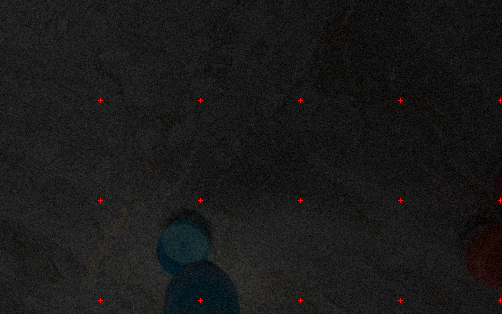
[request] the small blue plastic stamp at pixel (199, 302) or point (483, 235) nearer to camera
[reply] the small blue plastic stamp at pixel (199, 302)
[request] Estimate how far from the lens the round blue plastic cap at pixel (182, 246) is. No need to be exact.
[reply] about 151 millimeters
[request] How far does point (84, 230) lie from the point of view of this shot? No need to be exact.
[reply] about 152 millimeters
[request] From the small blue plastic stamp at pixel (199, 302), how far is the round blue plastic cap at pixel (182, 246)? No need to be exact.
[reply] about 61 millimeters
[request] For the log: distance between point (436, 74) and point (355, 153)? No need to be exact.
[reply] about 45 millimeters
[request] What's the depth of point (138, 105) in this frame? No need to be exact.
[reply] about 145 millimeters
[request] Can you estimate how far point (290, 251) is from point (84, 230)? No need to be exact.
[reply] about 104 millimeters
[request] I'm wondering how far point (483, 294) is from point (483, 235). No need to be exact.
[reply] about 35 millimeters
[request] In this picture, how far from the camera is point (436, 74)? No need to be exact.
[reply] about 152 millimeters
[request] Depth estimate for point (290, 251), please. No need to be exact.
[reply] about 161 millimeters
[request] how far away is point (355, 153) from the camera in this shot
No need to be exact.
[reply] about 155 millimeters
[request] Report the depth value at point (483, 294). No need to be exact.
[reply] about 171 millimeters
